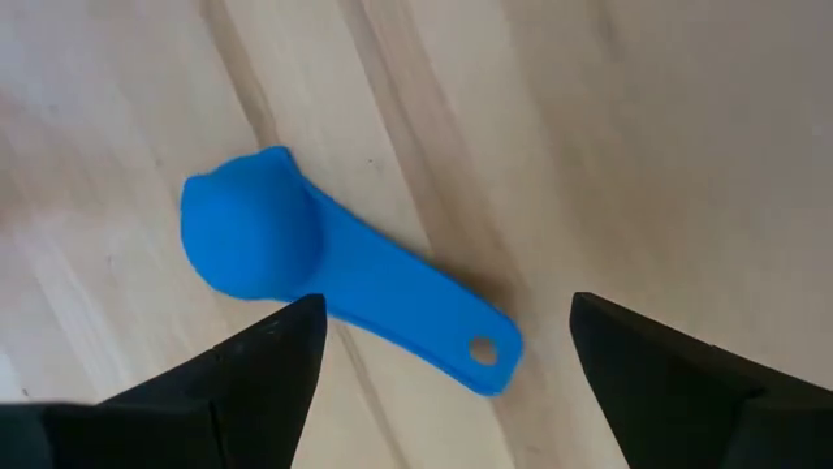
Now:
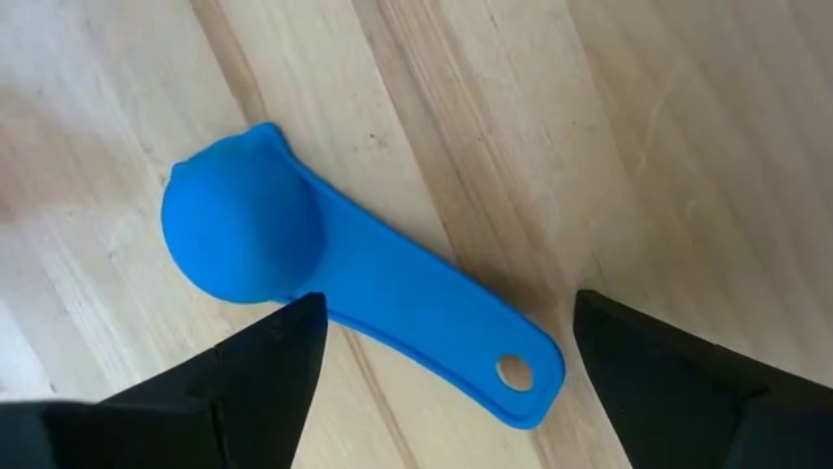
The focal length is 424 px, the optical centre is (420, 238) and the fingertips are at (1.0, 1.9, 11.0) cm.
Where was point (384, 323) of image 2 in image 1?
[374, 312]
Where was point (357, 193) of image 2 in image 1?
[354, 206]
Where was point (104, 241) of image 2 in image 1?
[104, 246]
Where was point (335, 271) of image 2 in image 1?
[333, 272]
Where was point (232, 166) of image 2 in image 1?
[245, 180]
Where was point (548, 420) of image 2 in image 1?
[508, 388]
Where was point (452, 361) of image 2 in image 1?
[430, 341]
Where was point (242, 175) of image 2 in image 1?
[254, 188]
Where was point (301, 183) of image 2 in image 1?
[306, 196]
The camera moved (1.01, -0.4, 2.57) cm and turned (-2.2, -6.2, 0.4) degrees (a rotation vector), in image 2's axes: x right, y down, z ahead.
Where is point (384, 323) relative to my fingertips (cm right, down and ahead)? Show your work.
In image 1: (374, 312)
Lens distortion: small
Corrected for the turn = (374, 312) rotated by (2.2, 6.2, -0.4) degrees = (421, 295)
Shift in x = 421 − 384 = 37 px
Pixels from centre = 421 − 420 = 1 px
Depth = (focal length × move right − pixels from centre × move ahead) ÷ shift = (424 × 1.01 − 1 × 2.57) ÷ 37 = (428.24 − 2.57) ÷ 37 = 425.67 ÷ 37 = 11.5 cm
Right of the camera = (x − centre x) × depth ÷ focal length = (384 − 420) × 11.5 ÷ 424 = -1.0 cm
Down from the camera = (y − centre y) × depth ÷ focal length = (323 − 238) × 11.5 ÷ 424 = 2.3 cm
Offset = (right, down, depth) − fingertips = (-1.0, 2.3, 11.5) − (1.0, 1.9, 11.0) = (-2.0, 0.4, 0.5) cm
If I closed now, would that point be between the fingertips? yes
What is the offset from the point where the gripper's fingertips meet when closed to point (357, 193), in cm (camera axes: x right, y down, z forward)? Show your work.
In image 1: (354, 206)
Lens distortion: small
Corrected for the turn = (354, 206) rotated by (2.2, 6.2, -0.4) degrees = (400, 190)
Shift in x = 400 − 357 = 43 px
Pixels from centre = 400 − 420 = -20 px
Depth = (focal length × move right − pixels from centre × move ahead) ÷ shift = (424 × 1.01 − (-20) × 2.57) ÷ 43 = (428.24 − (-51.4)) ÷ 43 = 479.64 ÷ 43 = 11.2 cm
Right of the camera = (x − centre x) × depth ÷ focal length = (357 − 420) × 11.2 ÷ 424 = -1.7 cm
Down from the camera = (y − centre y) × depth ÷ focal length = (193 − 238) × 11.2 ÷ 424 = -1.2 cm
Offset = (right, down, depth) − fingertips = (-1.7, -1.2, 11.2) − (1.0, 1.9, 11.0) = (-2.7, -3.1, 0.2) cm
If I closed now, would that point be between the fingertips? no
